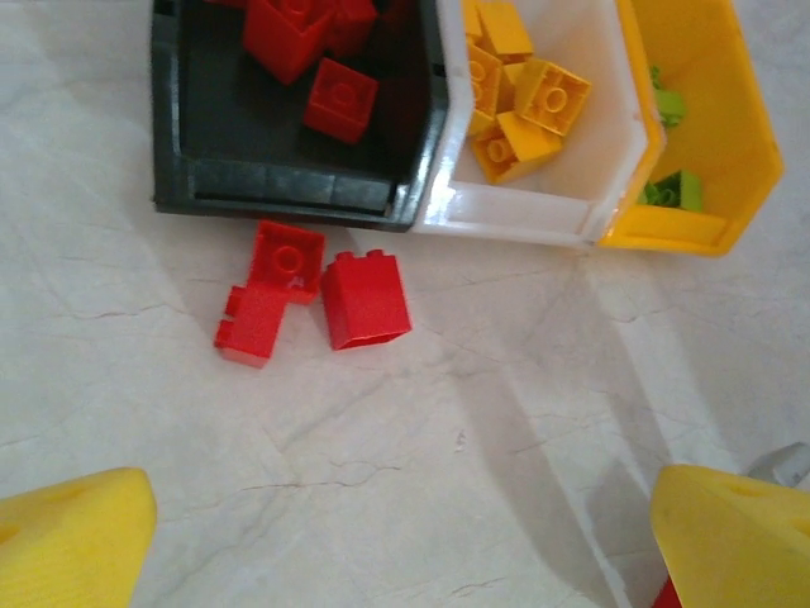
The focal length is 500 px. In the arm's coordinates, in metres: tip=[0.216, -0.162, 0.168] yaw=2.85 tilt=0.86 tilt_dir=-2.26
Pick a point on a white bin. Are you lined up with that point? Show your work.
White bin: at (557, 213)
Spot straight below the gripper: (262, 479)
Gap right in the picture ≈ 0.143 m
Gap up in the picture ≈ 0.141 m
Picture right, in the arm's axes = (cos(yaw), sin(yaw)) = (cos(2.85), sin(2.85)) = (-0.958, 0.287)
Picture up, in the arm's axes = (-sin(yaw), cos(yaw)) = (-0.287, -0.958)
Move = gap right × picture right + gap up × picture up = 0.143 × (-0.958, 0.287) + 0.141 × (-0.287, -0.958) = (-0.177, -0.094) m
Goal = tip + move = (0.216, -0.162) + (-0.177, -0.094) = (0.039, -0.256) m
Length of the move = √((-0.177)² + (-0.094)²) = 0.200 m
Lined up (within 0.02 m)? 0.200 ≥ 0.02, so no
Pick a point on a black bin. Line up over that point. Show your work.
Black bin: at (291, 190)
Spot straight below the gripper: (262, 479)
Gap right in the picture ≈ -0.004 m
Gap up in the picture ≈ 0.125 m
Picture right, in the arm's axes = (cos(yaw), sin(yaw)) = (cos(2.85), sin(2.85)) = (-0.958, 0.287)
Picture up, in the arm's axes = (-sin(yaw), cos(yaw)) = (-0.287, -0.958)
Move = gap right × picture right + gap up × picture up = -0.004 × (-0.958, 0.287) + 0.125 × (-0.287, -0.958) = (-0.032, -0.121) m
Goal = tip + move = (0.216, -0.162) + (-0.032, -0.121) = (0.184, -0.283) m
Length of the move = √((-0.032)² + (-0.121)²) = 0.125 m
Lined up before the move (within 0.02 m)? 0.125 ≥ 0.02, so no
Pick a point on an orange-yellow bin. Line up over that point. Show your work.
Orange-yellow bin: at (715, 114)
Spot straight below the gripper: (262, 479)
Gap right in the picture ≈ 0.282 m
Gap up in the picture ≈ 0.240 m
Picture right, in the arm's axes = (cos(yaw), sin(yaw)) = (cos(2.85), sin(2.85)) = (-0.958, 0.287)
Picture up, in the arm's axes = (-sin(yaw), cos(yaw)) = (-0.287, -0.958)
Move = gap right × picture right + gap up × picture up = 0.282 × (-0.958, 0.287) + 0.240 × (-0.287, -0.958) = (-0.339, -0.149) m
Goal = tip + move = (0.216, -0.162) + (-0.339, -0.149) = (-0.123, -0.311) m
Length of the move = √((-0.339)² + (-0.149)²) = 0.370 m
Lined up before the move (within 0.02 m)? 0.370 ≥ 0.02, so no
